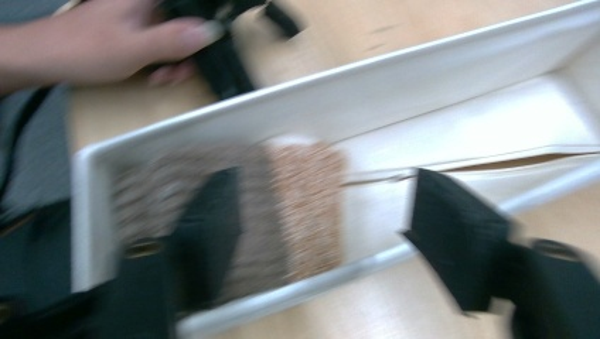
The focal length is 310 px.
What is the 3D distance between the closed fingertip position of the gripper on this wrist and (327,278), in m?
0.04

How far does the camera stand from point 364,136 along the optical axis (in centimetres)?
26.3

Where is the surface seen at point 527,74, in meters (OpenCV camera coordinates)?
(0.208, -0.088, 0.277)

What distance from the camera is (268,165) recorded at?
0.18 metres

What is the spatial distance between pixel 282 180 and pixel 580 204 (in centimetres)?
25.8

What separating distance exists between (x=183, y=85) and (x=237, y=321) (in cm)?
22.6

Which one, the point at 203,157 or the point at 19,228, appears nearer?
the point at 203,157

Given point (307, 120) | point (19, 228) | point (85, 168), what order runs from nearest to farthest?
1. point (85, 168)
2. point (307, 120)
3. point (19, 228)

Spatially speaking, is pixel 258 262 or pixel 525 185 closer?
pixel 258 262

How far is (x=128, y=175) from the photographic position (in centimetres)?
17.8

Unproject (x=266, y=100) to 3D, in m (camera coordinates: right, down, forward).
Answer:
(-0.018, -0.040, 0.176)

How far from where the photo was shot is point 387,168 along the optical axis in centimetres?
25.3

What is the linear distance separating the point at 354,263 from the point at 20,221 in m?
0.37

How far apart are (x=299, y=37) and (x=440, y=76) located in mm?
153

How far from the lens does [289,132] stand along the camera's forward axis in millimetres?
217

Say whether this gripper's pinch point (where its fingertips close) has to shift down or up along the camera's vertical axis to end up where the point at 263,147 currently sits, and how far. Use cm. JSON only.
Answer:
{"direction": "up", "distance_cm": 2.2}

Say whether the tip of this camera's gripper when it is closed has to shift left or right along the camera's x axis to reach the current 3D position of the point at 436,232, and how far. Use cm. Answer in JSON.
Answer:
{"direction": "right", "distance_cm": 2.9}

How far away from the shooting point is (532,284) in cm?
6.2

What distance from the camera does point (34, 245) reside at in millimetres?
285

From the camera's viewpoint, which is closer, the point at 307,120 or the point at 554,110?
the point at 307,120

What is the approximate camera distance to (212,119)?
0.567 ft

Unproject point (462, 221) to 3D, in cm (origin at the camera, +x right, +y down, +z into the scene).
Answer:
(4.0, 1.2, 7.4)

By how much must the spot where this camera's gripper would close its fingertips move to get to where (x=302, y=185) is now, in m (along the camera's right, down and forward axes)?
(-0.007, 0.001, 0.075)

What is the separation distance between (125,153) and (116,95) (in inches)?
5.70

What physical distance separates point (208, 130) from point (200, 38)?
0.229ft

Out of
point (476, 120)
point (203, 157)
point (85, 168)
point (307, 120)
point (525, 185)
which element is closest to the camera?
point (85, 168)

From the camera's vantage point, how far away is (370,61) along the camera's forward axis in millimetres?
181
